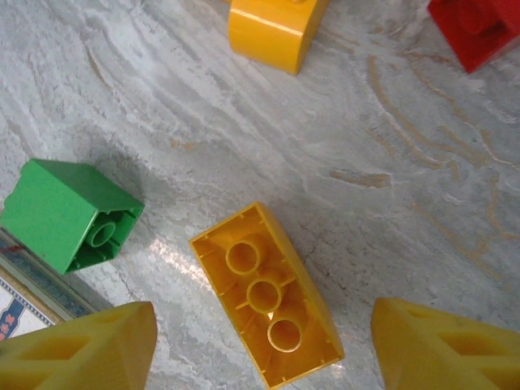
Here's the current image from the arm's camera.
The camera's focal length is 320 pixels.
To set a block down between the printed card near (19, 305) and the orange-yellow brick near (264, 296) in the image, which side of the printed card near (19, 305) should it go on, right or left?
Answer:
Right.
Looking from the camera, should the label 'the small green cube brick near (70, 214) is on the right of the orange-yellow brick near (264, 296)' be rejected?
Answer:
Yes.
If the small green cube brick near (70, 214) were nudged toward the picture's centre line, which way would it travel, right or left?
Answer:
Right.
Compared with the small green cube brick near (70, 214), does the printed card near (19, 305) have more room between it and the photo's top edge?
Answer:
Yes.
